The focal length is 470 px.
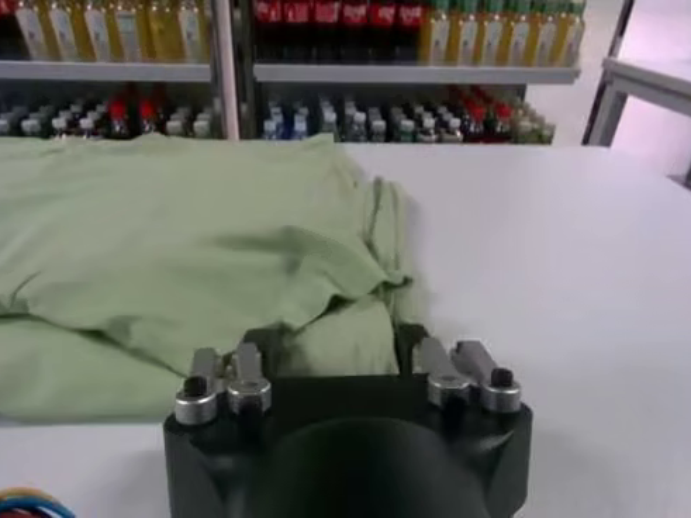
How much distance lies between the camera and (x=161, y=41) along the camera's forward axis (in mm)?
1151

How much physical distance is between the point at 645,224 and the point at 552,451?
0.252 metres

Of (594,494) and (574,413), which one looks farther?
(574,413)

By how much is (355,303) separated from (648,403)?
149 mm

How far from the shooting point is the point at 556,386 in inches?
8.51

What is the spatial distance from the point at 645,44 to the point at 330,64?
151.6 cm

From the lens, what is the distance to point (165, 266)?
0.873 ft

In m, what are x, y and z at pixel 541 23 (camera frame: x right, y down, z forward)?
(0.510, -0.614, 1.209)

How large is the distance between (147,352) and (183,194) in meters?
0.170

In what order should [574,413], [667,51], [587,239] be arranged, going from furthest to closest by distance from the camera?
[667,51] > [587,239] > [574,413]

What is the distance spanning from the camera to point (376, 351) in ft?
0.803

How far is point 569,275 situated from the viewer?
29.6 cm

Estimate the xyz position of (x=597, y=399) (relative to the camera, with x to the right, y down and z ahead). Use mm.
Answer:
(116, 64, 211)

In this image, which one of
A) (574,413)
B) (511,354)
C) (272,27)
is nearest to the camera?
(574,413)

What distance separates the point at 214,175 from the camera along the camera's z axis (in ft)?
1.301

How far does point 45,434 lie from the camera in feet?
0.600

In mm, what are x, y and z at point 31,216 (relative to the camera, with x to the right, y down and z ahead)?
(-220, -30, 327)

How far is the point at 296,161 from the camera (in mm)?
425

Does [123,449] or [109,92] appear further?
[109,92]

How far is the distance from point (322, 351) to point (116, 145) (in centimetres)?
32.8

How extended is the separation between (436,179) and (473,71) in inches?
37.19

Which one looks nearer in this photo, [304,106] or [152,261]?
[152,261]

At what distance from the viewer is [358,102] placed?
1.452m
